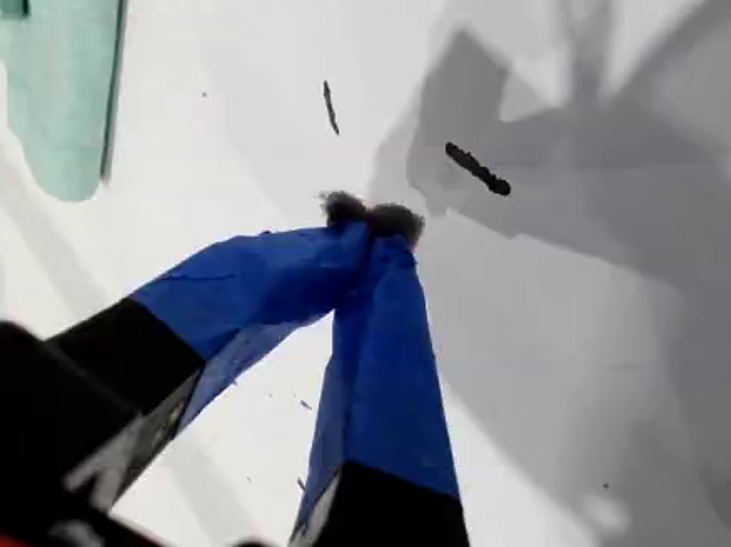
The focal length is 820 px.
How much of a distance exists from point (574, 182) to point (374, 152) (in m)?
0.049

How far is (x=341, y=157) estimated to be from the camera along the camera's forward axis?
18.4 centimetres

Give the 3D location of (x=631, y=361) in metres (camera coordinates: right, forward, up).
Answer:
(0.047, 0.144, -0.015)

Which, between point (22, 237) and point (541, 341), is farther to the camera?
point (22, 237)

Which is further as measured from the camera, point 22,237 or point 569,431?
point 22,237

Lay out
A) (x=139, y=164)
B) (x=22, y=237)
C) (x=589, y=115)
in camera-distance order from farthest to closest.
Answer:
(x=22, y=237) > (x=139, y=164) > (x=589, y=115)

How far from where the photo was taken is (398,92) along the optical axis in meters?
0.165

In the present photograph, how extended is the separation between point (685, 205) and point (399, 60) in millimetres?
63

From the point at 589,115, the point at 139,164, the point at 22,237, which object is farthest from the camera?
the point at 22,237

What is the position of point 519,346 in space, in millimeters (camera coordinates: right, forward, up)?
(30, 162, -14)

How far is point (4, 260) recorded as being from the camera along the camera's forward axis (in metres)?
0.388

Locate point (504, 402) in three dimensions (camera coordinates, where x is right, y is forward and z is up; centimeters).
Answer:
(2.9, 17.0, -2.7)

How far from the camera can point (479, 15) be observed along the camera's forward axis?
14.6 centimetres

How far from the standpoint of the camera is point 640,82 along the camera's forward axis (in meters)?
0.128

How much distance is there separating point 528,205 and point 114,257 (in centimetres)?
18.7

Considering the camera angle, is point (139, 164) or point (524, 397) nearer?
point (524, 397)

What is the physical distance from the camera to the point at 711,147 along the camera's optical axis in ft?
0.405

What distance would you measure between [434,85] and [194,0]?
0.266 feet

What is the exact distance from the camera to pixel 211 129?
219mm

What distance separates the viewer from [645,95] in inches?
5.05

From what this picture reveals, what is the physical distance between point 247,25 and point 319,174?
39 millimetres

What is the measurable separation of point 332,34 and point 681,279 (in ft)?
0.286

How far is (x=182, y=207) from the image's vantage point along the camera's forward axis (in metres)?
0.244
